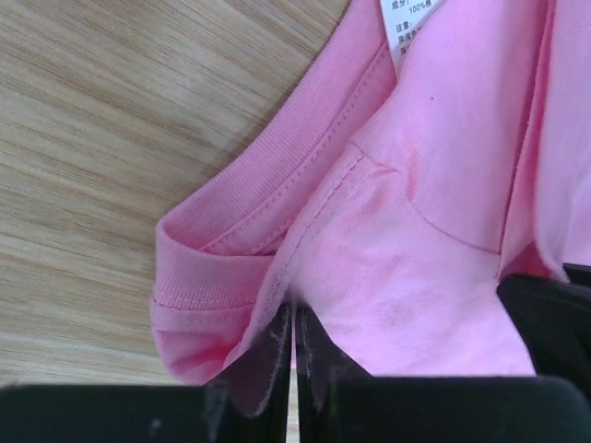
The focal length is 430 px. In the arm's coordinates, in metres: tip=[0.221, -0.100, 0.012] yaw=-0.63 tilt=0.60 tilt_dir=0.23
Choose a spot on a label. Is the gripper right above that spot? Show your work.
Label: at (404, 15)
Spot straight below the gripper: (294, 316)
Offset right in the image ≈ 0.032 m
Offset up in the image ≈ 0.093 m
Image right, in the arm's axes = (cos(yaw), sin(yaw)) = (cos(-0.63), sin(-0.63)) = (0.808, -0.589)
Image up, in the arm's axes = (-sin(yaw), cos(yaw)) = (0.589, 0.808)
Move = offset right × image right + offset up × image up = 0.032 × (0.808, -0.589) + 0.093 × (0.589, 0.808) = (0.081, 0.056) m
Goal = tip + move = (0.221, -0.100) + (0.081, 0.056) = (0.302, -0.044) m
Length of the move = √(0.081² + 0.056²) = 0.098 m
Lined up (within 0.02 m)? 0.098 ≥ 0.02, so no
